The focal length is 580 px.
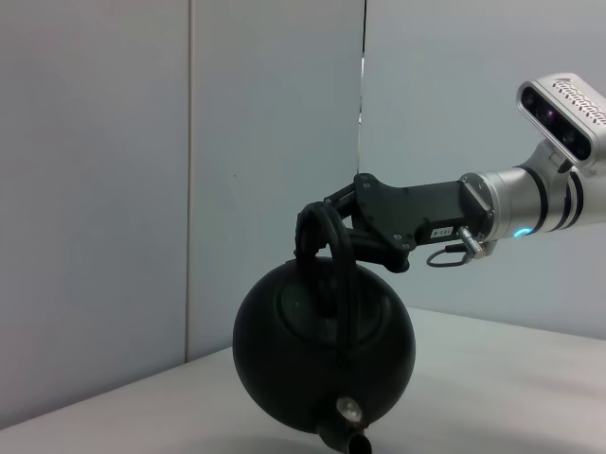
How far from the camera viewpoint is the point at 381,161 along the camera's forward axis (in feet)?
3.068

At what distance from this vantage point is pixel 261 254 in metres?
0.750

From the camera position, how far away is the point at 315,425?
1.145 feet

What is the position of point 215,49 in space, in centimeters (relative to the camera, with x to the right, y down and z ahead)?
(-9.0, -19.9, 64.2)

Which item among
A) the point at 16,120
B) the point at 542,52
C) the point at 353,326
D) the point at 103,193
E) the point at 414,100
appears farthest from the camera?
the point at 414,100

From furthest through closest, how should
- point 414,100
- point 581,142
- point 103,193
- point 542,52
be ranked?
1. point 414,100
2. point 542,52
3. point 103,193
4. point 581,142

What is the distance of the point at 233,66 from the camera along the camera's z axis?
669mm

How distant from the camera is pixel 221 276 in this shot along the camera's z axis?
2.244ft

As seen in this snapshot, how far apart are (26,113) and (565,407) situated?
0.545 metres

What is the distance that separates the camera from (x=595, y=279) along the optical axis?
31.28 inches

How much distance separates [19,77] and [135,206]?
0.158 m

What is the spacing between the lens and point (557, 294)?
820 mm

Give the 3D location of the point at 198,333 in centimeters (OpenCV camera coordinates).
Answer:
(-11.2, 11.9, 66.1)

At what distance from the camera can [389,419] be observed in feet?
1.680

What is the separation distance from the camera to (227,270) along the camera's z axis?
69.3cm

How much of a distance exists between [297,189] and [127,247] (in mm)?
303

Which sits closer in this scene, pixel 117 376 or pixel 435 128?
pixel 117 376

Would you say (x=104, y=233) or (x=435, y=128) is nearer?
(x=104, y=233)

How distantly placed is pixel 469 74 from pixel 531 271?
30.2 cm

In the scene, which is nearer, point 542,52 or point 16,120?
point 16,120

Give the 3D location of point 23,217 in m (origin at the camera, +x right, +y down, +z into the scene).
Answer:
(-0.222, -0.010, 0.474)

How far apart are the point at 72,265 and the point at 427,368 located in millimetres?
390

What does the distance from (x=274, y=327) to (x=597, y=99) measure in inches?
10.95
